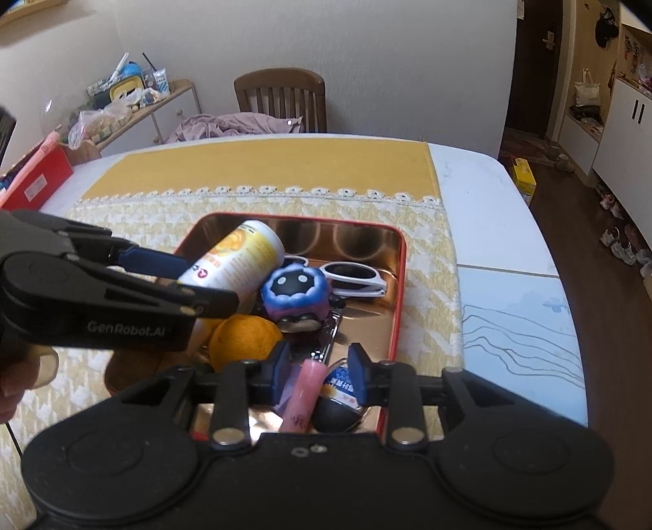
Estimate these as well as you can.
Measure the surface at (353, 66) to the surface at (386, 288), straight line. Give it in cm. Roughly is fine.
104
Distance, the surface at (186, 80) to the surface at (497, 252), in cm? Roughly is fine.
132
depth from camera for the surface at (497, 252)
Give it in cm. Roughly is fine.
29
